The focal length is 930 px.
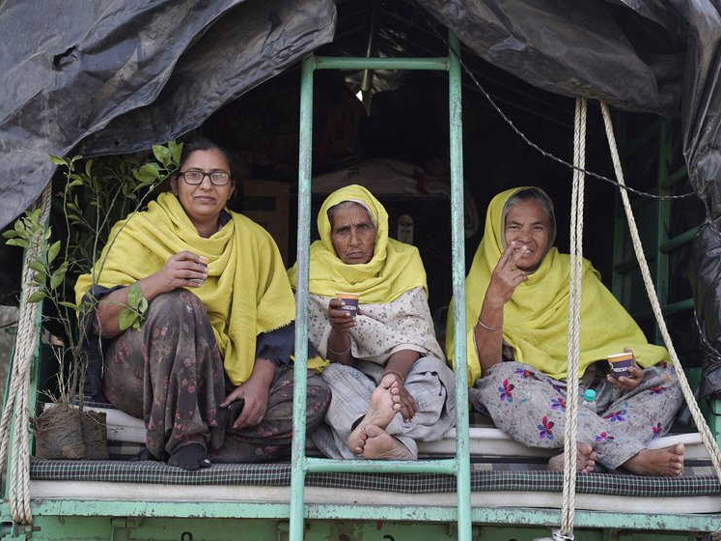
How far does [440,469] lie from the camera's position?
2.78 metres

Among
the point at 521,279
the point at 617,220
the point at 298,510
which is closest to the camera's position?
the point at 298,510

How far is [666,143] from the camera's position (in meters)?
3.89

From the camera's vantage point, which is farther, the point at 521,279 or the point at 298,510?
the point at 521,279

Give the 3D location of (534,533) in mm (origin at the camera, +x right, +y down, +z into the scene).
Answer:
(573, 868, 3070)

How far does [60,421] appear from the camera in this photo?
2999mm

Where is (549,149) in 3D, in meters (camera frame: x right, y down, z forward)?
(0.98, -0.63, 4.81)

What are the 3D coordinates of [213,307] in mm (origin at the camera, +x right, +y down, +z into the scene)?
(-511, 129, 3240)

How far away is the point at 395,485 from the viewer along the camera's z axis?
2.92 meters

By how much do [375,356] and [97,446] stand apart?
3.44 feet

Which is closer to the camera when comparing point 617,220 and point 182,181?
point 182,181

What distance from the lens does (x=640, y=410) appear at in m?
3.30

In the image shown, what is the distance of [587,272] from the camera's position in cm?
390

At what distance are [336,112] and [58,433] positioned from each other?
242cm

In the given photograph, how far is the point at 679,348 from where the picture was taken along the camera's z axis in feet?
11.9

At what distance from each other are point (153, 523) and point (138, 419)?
1.25 feet

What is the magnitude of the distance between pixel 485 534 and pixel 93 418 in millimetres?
1347

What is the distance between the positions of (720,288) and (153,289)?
1896mm

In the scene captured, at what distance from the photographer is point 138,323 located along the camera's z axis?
2993mm

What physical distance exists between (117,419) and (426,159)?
7.82ft

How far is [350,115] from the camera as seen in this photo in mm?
4852

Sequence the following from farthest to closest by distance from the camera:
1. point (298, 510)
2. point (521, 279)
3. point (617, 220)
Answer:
point (617, 220)
point (521, 279)
point (298, 510)

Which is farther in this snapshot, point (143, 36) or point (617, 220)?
point (617, 220)
